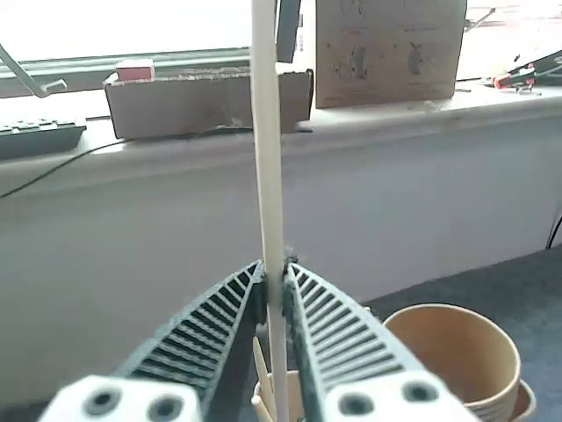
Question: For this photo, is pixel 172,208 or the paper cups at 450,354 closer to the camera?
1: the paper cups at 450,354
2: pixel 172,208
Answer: 1

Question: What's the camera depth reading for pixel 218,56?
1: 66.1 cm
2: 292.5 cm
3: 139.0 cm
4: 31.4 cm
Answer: 1

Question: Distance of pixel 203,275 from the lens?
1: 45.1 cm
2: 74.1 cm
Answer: 1

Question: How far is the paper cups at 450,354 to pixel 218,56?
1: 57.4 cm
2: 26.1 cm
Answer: 1

